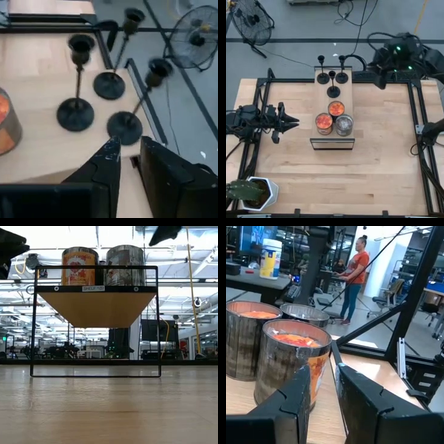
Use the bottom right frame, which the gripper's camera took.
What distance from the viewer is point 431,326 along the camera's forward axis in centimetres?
532.8

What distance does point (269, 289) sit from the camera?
0.987 metres

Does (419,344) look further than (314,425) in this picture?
Yes

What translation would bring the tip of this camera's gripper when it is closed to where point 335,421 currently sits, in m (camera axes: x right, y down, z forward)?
(0.008, 0.076, 0.111)

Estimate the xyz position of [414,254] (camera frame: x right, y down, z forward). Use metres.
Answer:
(1.850, -1.900, 4.995)

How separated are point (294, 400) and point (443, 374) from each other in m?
0.910

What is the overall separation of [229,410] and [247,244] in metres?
1.008

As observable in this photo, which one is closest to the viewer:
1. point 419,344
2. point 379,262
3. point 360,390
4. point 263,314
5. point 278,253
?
point 360,390

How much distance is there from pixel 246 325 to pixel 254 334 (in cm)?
1.3

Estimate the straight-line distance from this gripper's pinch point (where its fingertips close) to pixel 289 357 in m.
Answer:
0.073

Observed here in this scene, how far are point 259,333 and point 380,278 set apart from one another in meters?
5.317

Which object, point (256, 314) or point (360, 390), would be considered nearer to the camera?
point (360, 390)

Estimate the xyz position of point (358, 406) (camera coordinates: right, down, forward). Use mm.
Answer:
(9, 27, 77)

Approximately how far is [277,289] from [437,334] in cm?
436.2

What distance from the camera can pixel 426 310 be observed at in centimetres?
550.5

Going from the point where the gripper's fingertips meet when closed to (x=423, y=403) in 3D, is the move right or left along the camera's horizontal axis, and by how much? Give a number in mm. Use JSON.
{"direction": "right", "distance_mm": 251}

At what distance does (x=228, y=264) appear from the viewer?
966 millimetres

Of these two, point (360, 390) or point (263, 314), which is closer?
point (360, 390)

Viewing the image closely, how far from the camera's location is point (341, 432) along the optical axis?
209 millimetres

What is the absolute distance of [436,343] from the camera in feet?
13.239

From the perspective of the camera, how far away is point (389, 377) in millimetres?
688

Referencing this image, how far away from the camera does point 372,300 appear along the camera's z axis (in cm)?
528.5

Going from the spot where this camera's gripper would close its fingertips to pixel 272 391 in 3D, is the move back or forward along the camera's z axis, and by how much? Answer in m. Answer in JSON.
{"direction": "forward", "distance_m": 0.080}

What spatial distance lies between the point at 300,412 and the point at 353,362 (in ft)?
2.176

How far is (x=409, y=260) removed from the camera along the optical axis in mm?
5043

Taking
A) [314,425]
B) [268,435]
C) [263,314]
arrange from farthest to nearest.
[263,314] > [314,425] > [268,435]

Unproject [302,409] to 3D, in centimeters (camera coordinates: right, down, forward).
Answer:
(-1.1, 2.6, 6.7)
